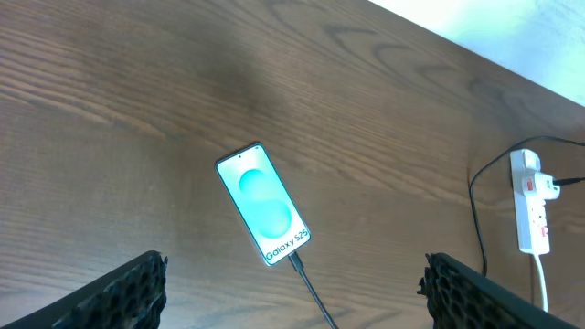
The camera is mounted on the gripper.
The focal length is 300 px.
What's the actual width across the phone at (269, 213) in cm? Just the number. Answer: 6.8
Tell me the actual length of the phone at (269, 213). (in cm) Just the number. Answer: 14.8
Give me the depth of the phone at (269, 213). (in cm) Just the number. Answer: 38.2
